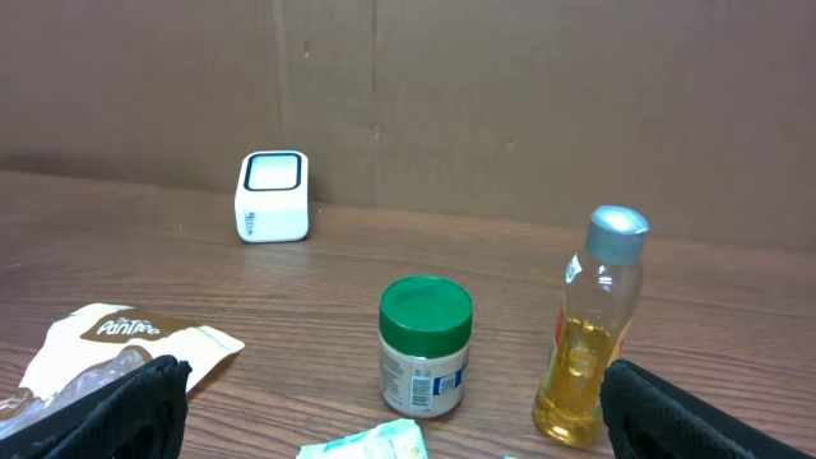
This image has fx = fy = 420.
Would the jar make it through a 4 centimeters-wide passage? Return a boolean. -> false
How long is the jar please? -> 9.9 centimeters
What distance separates the jar from the camera? -> 28.5 centimeters
